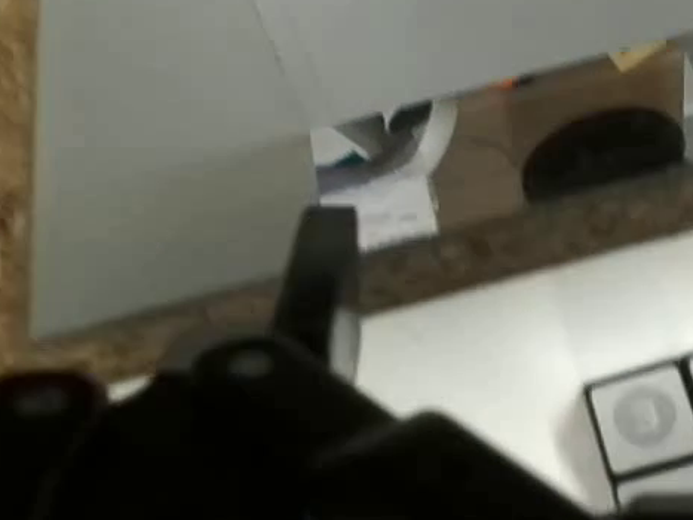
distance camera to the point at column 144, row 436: 114 millimetres
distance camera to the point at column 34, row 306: 204 millimetres
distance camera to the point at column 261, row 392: 111 millimetres
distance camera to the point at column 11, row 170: 217 millimetres
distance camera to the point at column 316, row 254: 142 millimetres
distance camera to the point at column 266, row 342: 119 millimetres
